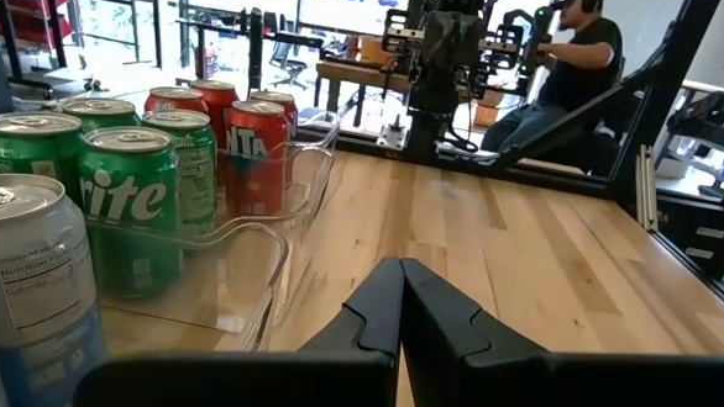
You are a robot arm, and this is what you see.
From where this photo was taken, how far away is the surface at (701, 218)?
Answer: 0.690 m
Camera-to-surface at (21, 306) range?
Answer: 0.185 m
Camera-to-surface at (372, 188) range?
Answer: 0.564 m
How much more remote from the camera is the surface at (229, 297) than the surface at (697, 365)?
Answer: 0.275 m
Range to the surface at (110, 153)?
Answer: 0.282 m
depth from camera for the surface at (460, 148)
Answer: 0.691 m
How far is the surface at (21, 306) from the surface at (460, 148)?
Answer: 0.620 m
